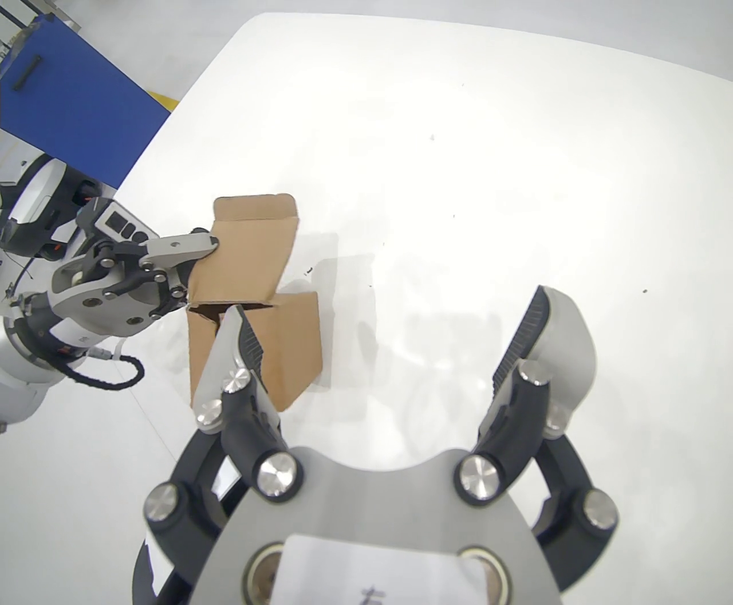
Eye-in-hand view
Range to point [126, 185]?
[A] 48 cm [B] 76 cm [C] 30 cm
[A]
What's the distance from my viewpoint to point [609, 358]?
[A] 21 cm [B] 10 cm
[A]
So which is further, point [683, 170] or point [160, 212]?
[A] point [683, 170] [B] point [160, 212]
[B]
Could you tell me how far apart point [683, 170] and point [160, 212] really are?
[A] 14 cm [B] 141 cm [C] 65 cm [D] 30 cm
[C]
